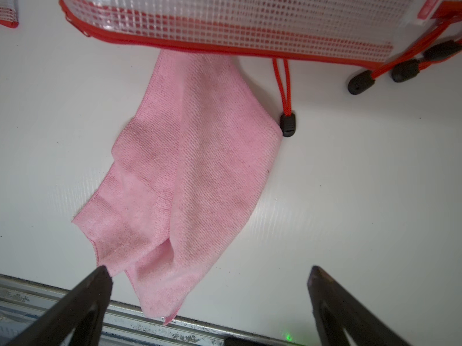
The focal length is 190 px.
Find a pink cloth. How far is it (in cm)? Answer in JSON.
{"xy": [210, 150], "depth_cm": 19.6}
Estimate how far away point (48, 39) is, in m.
0.197
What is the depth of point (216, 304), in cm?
26.8
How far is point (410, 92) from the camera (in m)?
0.177
